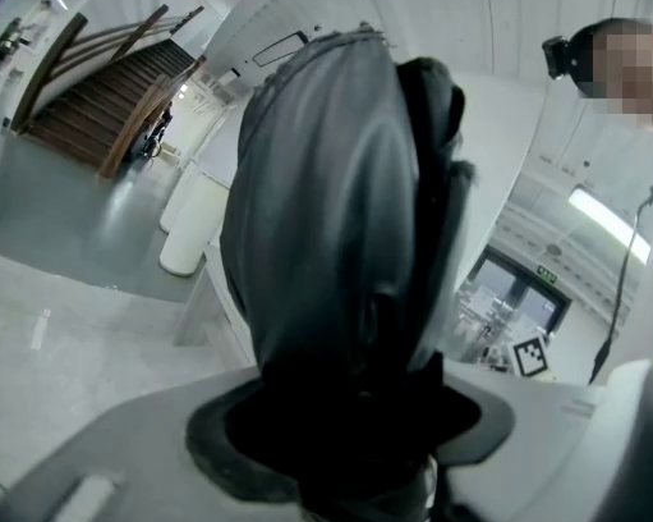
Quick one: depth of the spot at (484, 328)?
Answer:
around 2.52 metres
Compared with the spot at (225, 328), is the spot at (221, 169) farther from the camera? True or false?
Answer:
true
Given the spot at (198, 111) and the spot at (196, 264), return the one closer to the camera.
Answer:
the spot at (196, 264)
